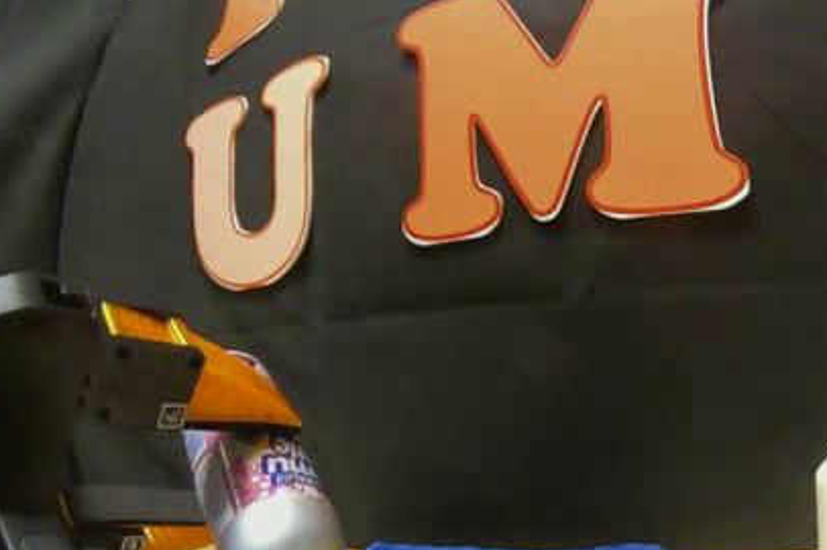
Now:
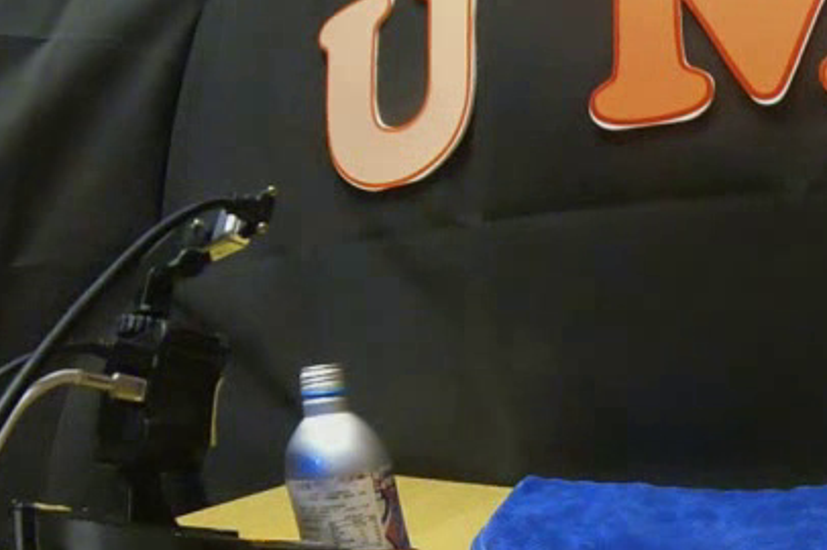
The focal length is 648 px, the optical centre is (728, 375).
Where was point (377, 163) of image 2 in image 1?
[237, 265]
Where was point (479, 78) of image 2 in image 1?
[316, 189]
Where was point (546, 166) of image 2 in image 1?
[374, 271]
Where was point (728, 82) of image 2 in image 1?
[512, 200]
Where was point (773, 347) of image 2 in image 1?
[562, 428]
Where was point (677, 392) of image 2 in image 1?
[490, 468]
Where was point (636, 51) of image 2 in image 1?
[438, 172]
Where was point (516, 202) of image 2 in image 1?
[350, 305]
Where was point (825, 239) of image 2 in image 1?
[598, 335]
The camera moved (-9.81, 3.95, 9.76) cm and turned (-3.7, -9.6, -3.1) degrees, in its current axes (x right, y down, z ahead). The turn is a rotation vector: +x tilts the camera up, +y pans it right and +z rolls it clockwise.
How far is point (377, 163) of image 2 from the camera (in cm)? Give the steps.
Same point in image 1: (237, 265)
Lens distortion: too large to triangulate
Estimated depth ≈ 62.0 cm
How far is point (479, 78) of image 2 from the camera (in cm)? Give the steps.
Same point in image 1: (316, 189)
Lens distortion: too large to triangulate
Estimated depth ≈ 56.0 cm
